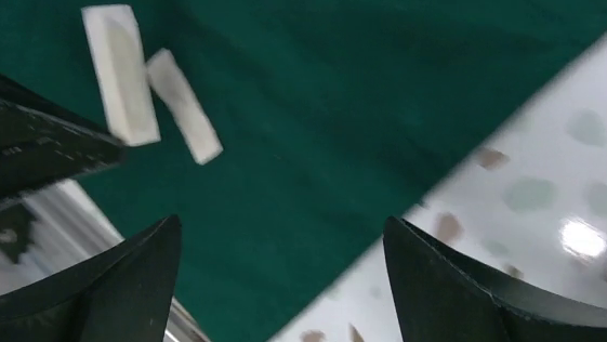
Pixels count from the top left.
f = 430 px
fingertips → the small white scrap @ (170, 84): 15.4 centimetres
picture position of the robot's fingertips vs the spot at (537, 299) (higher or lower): higher
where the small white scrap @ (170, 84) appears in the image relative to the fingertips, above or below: above
